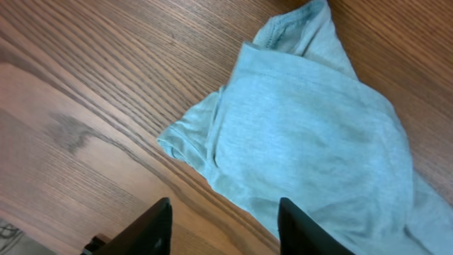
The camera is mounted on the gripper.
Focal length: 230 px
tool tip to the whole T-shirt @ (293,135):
4.9 inches
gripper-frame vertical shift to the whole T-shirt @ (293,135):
0.9 inches down
